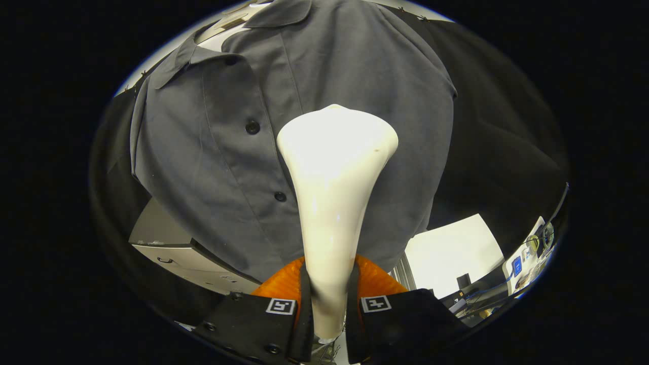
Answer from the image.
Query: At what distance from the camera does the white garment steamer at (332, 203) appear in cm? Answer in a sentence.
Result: It's about 10.1 centimeters away.
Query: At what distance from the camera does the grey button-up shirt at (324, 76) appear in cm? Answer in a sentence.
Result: It's about 12.2 centimeters away.
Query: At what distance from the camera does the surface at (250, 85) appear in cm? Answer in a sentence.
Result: It's about 11.7 centimeters away.
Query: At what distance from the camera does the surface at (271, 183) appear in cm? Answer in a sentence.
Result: It's about 18.9 centimeters away.
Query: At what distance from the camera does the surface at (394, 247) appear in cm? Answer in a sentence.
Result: It's about 28.0 centimeters away.
